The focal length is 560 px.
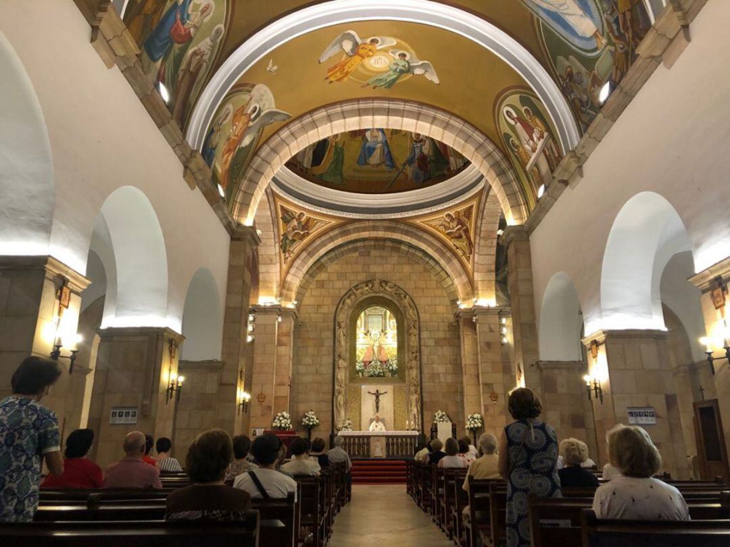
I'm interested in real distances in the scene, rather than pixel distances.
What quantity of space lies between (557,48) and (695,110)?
138 inches

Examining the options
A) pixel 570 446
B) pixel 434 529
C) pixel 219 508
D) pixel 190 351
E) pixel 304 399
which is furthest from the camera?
pixel 304 399

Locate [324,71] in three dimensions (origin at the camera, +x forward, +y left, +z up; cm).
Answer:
(1138, 82, 410)

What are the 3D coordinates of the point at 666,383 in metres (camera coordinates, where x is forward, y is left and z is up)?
(8.17, -4.39, -1.60)

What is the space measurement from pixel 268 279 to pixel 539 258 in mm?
9576

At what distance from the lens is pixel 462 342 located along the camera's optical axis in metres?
18.8

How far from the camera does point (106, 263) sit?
387 inches

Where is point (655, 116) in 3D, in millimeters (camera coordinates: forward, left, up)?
(6695, -3470, 1874)

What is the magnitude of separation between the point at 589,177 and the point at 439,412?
37.0 feet

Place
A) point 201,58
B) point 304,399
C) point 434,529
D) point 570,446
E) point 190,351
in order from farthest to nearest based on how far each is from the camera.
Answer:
point 304,399, point 190,351, point 201,58, point 434,529, point 570,446

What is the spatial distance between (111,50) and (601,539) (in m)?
6.51

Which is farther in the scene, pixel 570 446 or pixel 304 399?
pixel 304 399

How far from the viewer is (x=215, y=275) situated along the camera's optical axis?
420 inches

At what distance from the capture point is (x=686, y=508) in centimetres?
272

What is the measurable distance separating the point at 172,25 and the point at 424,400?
48.3 ft

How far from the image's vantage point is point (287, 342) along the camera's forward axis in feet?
60.3

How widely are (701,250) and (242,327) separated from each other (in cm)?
826

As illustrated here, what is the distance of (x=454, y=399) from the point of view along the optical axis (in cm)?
1938

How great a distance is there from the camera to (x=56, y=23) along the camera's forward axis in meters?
5.23

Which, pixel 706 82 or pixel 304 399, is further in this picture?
pixel 304 399

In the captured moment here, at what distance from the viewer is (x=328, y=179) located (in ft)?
61.3

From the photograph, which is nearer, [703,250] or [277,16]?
[703,250]

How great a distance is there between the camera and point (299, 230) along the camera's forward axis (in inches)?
725
